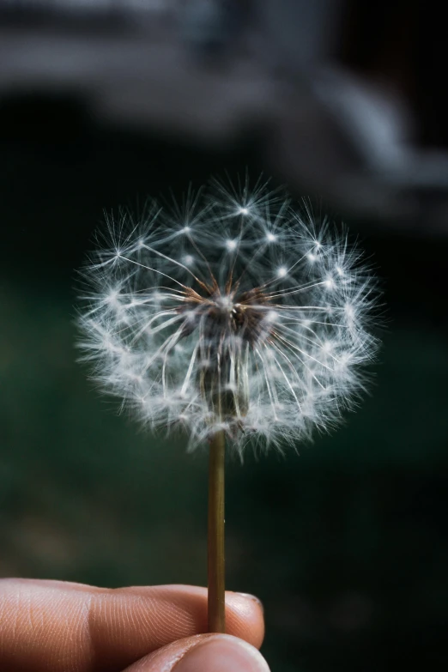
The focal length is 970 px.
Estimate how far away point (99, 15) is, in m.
0.209
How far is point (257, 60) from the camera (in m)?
0.217
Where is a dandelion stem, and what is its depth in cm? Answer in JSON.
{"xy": [216, 532], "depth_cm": 15.1}
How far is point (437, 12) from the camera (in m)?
0.211
